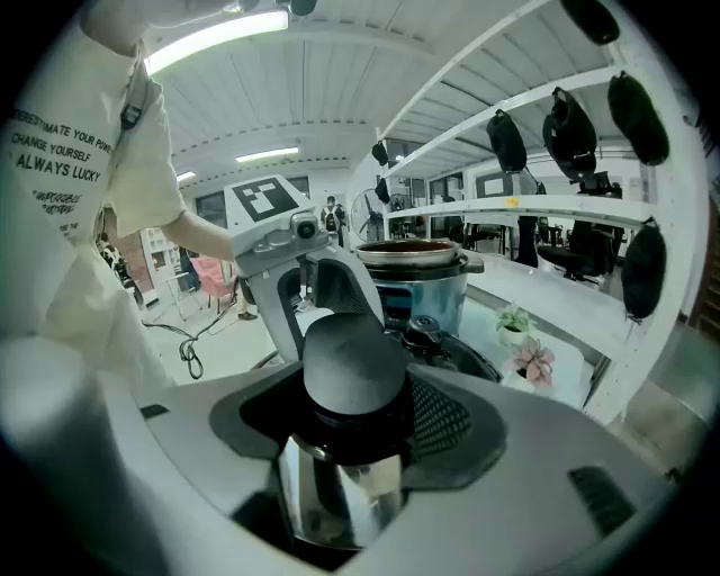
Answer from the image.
the pot at (422, 276) camera range: 24 centimetres
farther from lens, the surface at (348, 204) or the surface at (286, 188): The surface at (348, 204)
the surface at (417, 208) camera depth: 120 centimetres
farthest of the surface at (273, 269) and the surface at (494, 257): The surface at (494, 257)
viewer distance to the surface at (318, 344): 10 centimetres
the surface at (348, 204) → the surface at (417, 208) length: 374 centimetres
the surface at (357, 352) depth estimate: 9 centimetres
